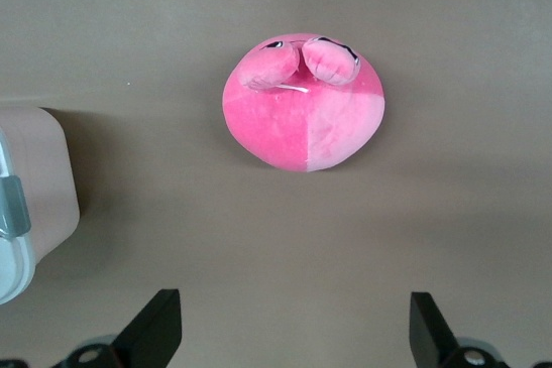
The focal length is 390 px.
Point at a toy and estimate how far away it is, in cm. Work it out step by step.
Position in the image: (304, 103)
Endpoints: (241, 59), (363, 144)
Apparent size = sqrt((363 - 241)^2 + (144 - 59)^2) = 149 px
True size ≈ 16.1 cm
Distance = focal length * true size / apparent size = 390 * 16.1 / 149 = 42.1 cm
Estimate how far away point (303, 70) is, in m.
0.38
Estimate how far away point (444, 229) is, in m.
0.55
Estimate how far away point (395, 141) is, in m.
0.52
